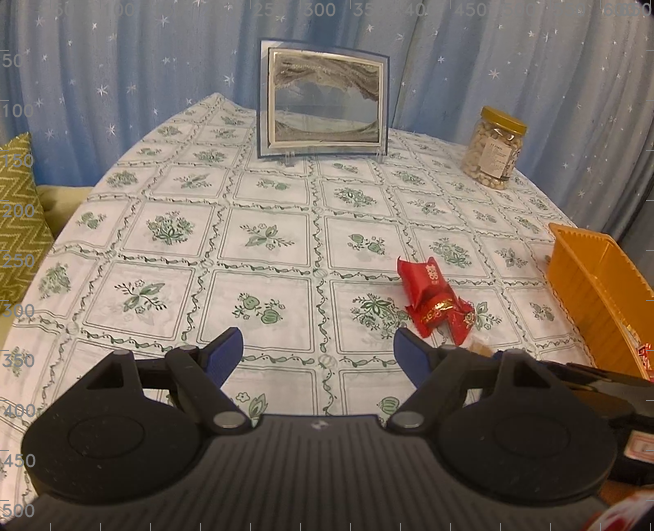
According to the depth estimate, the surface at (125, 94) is 57cm from the camera.
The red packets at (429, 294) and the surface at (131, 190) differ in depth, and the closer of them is the red packets at (429, 294).
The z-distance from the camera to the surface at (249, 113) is 57cm.
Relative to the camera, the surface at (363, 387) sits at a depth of 20cm.
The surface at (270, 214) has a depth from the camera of 32cm.
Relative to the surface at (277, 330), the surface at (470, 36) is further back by 33cm.
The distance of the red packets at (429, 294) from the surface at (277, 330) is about 13cm.
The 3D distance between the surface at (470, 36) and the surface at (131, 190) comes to 81cm.
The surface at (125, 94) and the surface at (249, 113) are 36cm apart.
